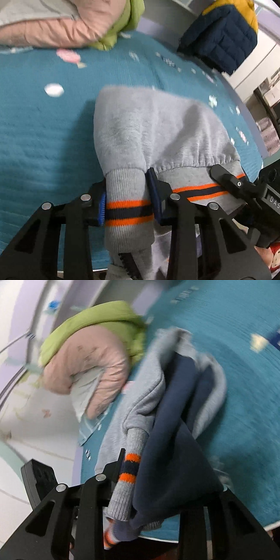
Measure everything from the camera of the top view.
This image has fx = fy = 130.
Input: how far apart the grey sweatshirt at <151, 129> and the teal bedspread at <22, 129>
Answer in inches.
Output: 9 in.
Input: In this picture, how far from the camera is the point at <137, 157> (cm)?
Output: 12 cm.
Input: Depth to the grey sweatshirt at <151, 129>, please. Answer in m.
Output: 0.16 m.
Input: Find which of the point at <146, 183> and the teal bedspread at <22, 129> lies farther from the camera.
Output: The teal bedspread at <22, 129>.
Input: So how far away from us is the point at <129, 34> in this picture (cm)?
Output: 63 cm.
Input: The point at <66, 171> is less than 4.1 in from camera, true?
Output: No.
